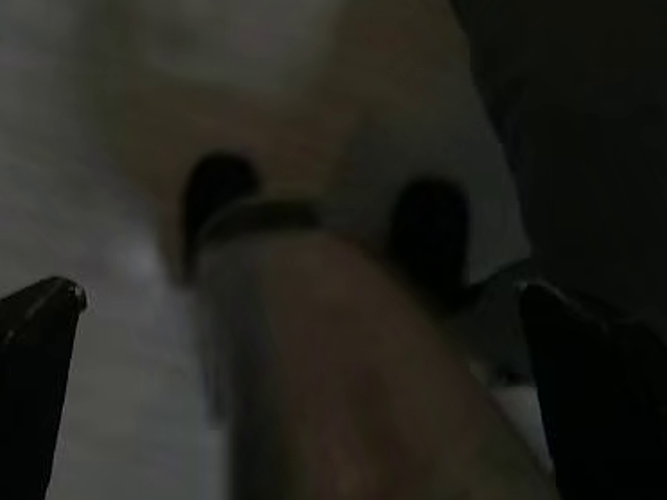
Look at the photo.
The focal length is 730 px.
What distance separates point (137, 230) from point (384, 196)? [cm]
20.8 centimetres
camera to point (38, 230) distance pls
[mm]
564 millimetres
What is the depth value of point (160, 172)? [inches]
22.9 inches
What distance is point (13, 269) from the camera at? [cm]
56.3 centimetres
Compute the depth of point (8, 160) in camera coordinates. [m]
0.552 metres
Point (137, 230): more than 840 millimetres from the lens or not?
No
